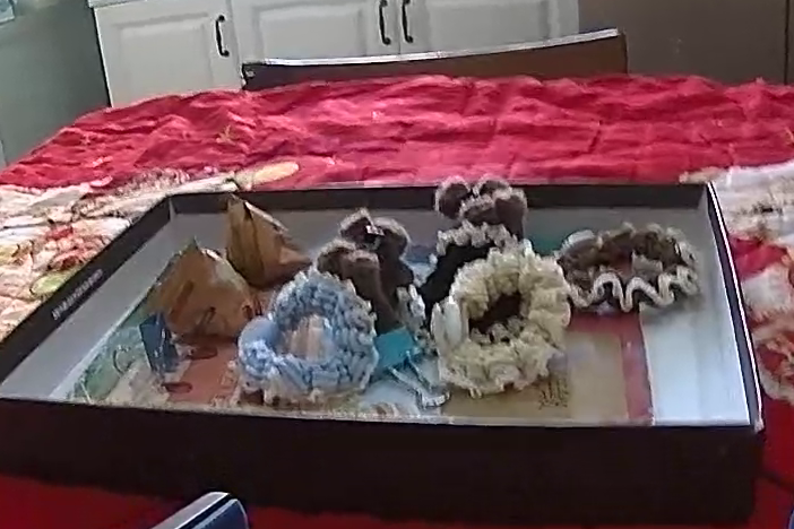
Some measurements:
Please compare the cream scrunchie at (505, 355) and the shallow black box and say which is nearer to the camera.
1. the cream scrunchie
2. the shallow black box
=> 2
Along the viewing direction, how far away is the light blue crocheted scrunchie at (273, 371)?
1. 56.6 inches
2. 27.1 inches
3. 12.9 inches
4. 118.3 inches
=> 3
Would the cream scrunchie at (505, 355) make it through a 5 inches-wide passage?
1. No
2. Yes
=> 2
